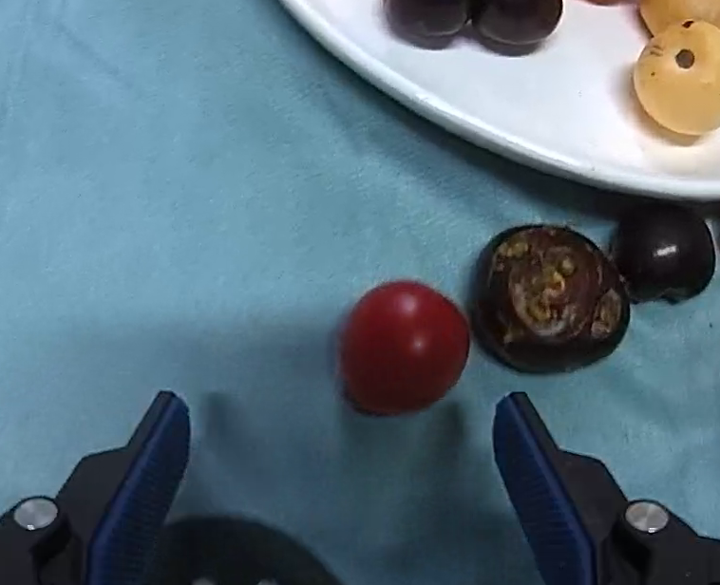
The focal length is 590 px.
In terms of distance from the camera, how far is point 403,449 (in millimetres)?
141

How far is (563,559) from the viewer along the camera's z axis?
7.9 centimetres

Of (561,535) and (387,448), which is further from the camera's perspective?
(387,448)

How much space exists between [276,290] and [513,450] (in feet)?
0.242

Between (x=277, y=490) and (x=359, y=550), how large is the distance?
25 mm

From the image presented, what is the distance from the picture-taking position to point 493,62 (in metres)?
0.177

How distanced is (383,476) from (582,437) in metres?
0.055

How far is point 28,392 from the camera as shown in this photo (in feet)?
0.438

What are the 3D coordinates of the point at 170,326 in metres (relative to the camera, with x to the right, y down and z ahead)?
(-0.048, 0.009, 0.145)

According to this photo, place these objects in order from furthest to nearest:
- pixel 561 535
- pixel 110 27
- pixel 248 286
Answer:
pixel 110 27, pixel 248 286, pixel 561 535

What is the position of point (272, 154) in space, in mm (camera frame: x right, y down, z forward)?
(-25, -40, 163)

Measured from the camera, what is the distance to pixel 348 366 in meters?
0.132

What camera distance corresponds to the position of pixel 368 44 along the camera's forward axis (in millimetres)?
169

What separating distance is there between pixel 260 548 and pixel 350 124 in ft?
0.391

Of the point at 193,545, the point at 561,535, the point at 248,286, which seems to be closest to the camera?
the point at 561,535

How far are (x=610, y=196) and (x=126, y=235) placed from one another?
0.470 feet

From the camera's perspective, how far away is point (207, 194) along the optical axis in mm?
158

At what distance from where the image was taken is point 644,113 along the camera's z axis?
176 mm

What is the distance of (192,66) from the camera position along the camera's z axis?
17.1 centimetres

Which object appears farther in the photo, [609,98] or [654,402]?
[609,98]

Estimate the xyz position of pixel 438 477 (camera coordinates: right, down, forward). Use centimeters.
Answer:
(2.0, 4.6, 13.9)

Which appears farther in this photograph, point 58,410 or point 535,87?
point 535,87

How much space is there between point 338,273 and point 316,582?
3.13 inches
